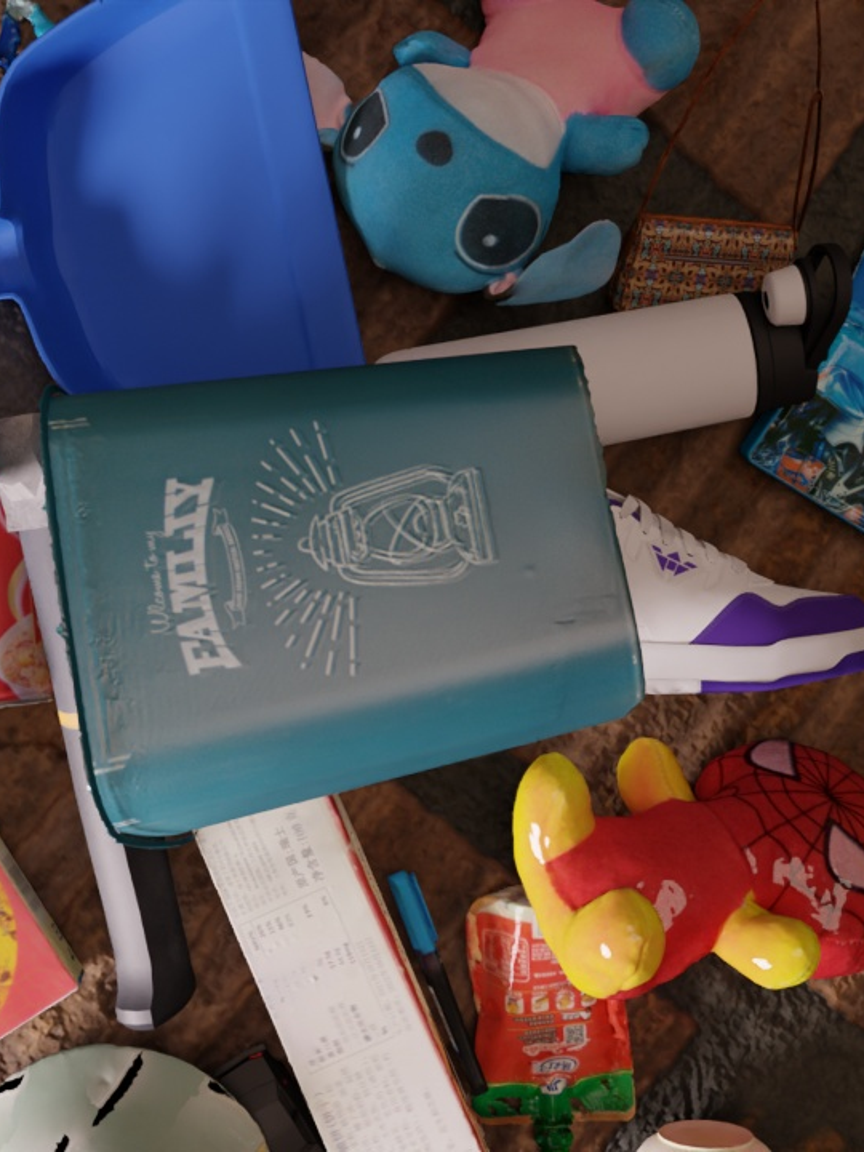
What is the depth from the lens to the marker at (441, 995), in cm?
77.4
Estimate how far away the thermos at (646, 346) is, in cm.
73.8
